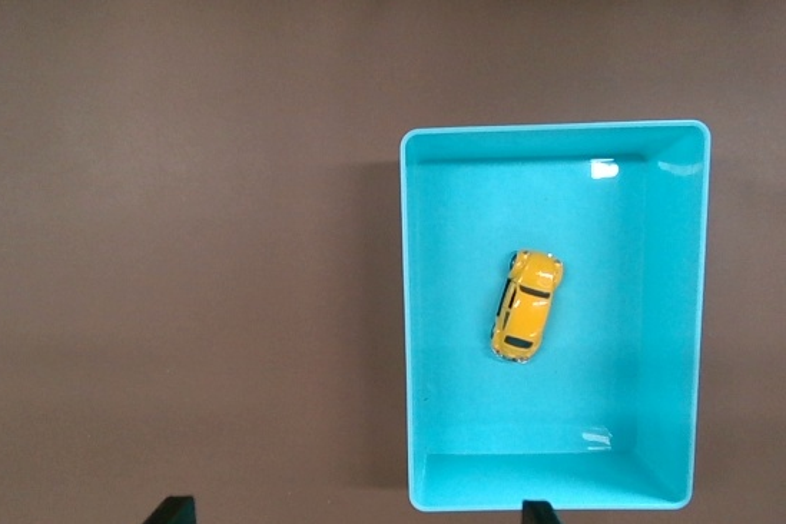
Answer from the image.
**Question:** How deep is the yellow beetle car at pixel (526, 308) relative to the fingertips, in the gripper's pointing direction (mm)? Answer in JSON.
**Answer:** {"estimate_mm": 353}

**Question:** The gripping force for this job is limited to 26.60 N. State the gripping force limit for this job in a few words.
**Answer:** 26.60 N

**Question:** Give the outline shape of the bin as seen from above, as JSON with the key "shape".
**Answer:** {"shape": "rectangle with rounded corners"}

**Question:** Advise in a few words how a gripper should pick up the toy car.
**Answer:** Grip it gently across its sides.

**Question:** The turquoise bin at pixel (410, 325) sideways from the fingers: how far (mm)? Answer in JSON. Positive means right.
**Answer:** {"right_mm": 22}

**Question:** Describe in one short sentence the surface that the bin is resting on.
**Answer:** The bin is on a plain brown surface.

